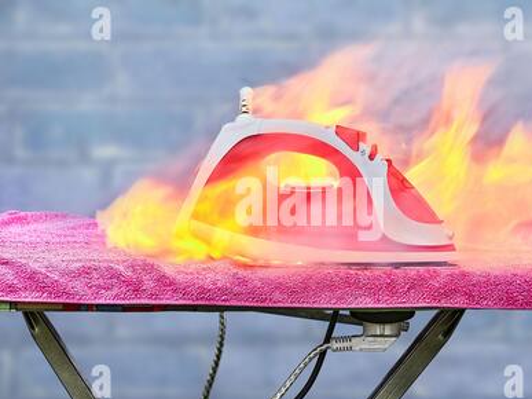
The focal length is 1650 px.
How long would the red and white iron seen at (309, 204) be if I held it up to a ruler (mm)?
around 262 mm
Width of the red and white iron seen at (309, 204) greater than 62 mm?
yes
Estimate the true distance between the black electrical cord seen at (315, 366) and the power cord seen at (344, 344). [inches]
Looks like 5.2 in.
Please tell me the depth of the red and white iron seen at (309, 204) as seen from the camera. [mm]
I'd say 1643 mm.
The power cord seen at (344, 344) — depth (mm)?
Maybe 1691 mm.
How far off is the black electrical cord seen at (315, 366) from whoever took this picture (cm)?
Looks like 181.5 cm.
